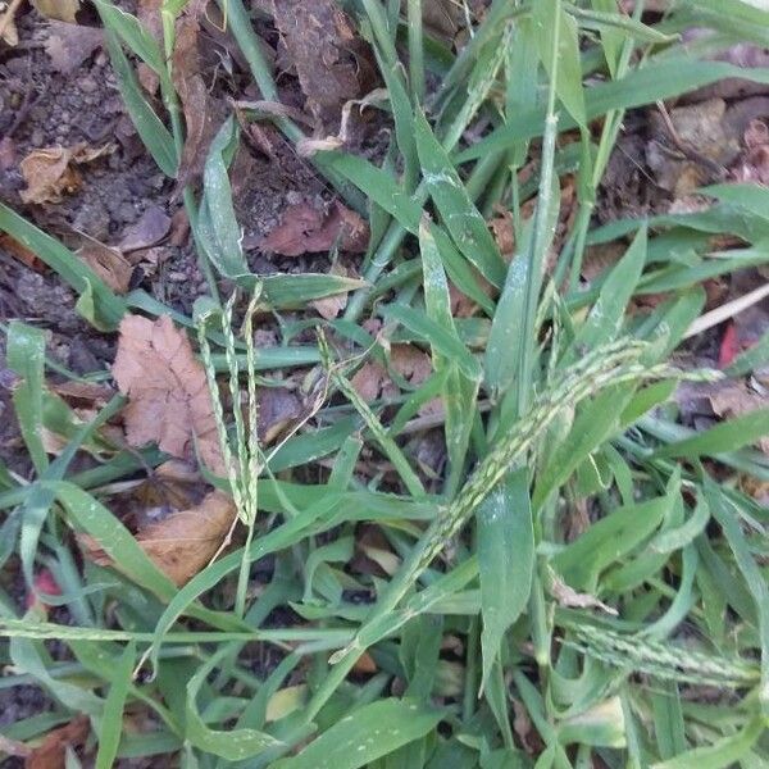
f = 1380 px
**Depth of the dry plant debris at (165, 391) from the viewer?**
Around 15.8 inches.

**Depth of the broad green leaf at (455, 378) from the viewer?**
Around 14.8 inches.

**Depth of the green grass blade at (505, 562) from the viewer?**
Around 13.9 inches.

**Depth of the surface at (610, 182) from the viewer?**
Around 16.6 inches.

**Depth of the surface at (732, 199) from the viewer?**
Around 15.8 inches.

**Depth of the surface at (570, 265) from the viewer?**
Around 16.2 inches.

